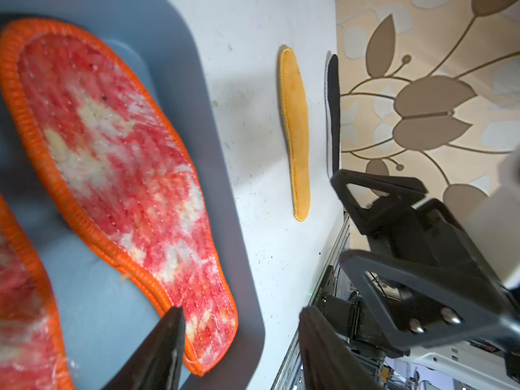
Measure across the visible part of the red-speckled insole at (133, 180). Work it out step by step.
Real span ≈ 7.2 cm
Endpoints: (70, 223), (183, 147)
Span in pixels = √((183 − 70)² + (223 − 147)²) = 136 px
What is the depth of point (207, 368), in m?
0.18
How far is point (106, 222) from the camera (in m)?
0.11
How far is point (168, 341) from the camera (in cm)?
7.5
